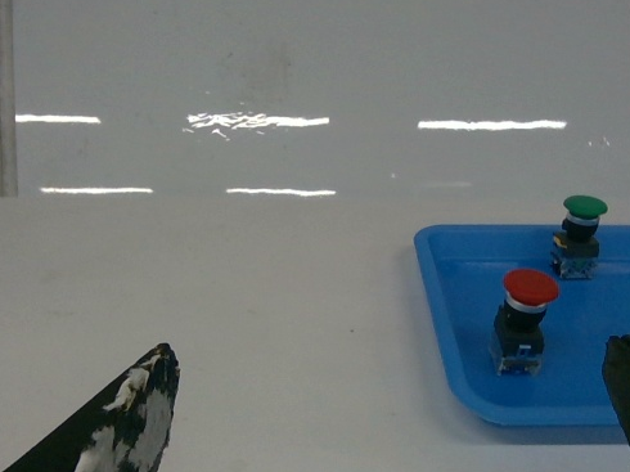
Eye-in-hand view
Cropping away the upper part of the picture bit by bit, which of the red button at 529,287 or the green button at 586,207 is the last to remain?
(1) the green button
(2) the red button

(2)

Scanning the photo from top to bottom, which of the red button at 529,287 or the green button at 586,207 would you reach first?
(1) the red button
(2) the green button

(2)

